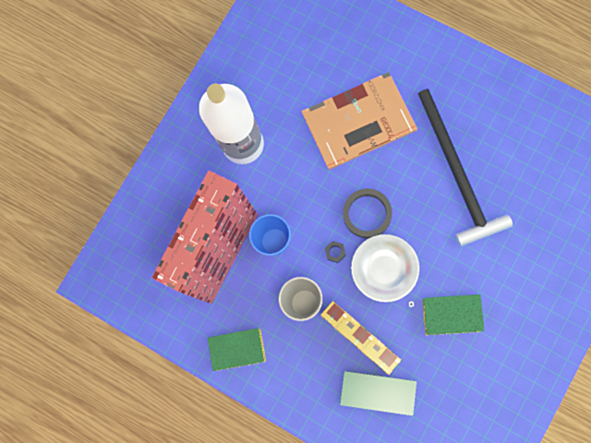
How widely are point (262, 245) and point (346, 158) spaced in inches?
9.76

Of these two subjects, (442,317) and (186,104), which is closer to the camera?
(442,317)

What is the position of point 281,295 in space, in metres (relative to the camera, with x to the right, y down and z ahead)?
(-0.027, 0.139, 1.391)

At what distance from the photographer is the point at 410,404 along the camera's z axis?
1.410 m

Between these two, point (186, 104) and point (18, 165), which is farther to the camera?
point (18, 165)

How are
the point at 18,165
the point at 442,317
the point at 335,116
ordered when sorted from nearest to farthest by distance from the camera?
the point at 442,317, the point at 335,116, the point at 18,165

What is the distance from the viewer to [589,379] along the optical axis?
200.5 cm

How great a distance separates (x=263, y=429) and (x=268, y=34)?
107.2cm

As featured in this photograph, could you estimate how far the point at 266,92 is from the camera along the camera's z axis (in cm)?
158.3

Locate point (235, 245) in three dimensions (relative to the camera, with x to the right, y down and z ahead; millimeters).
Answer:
(-119, 46, 1464)

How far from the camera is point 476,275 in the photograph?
1.479 metres

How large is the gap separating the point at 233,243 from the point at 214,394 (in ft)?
2.566

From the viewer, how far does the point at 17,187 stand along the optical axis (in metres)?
2.235

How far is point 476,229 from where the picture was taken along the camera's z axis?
1.470 m

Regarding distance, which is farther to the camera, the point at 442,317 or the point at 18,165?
the point at 18,165

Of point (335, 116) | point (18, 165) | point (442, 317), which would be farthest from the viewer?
point (18, 165)

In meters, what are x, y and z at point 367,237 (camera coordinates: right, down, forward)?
(0.146, 0.033, 1.498)

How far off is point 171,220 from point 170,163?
0.396 ft

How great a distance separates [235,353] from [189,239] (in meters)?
0.306

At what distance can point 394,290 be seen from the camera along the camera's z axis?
58.14 inches

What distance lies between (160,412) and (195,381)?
0.418 feet

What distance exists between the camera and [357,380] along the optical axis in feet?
4.678

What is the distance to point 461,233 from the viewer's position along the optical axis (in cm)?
147.5
